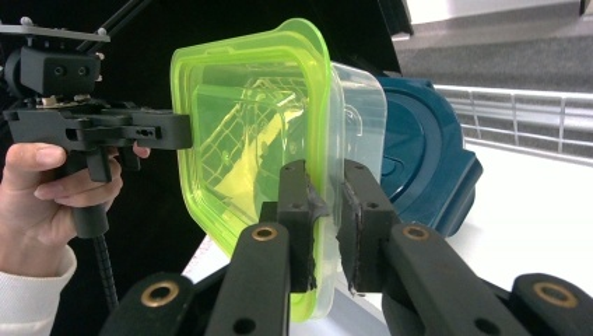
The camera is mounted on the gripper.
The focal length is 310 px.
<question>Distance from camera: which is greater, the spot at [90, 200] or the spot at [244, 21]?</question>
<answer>spot at [244, 21]</answer>
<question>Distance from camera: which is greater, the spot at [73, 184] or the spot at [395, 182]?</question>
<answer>spot at [73, 184]</answer>
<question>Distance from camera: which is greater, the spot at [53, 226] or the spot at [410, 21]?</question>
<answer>spot at [410, 21]</answer>
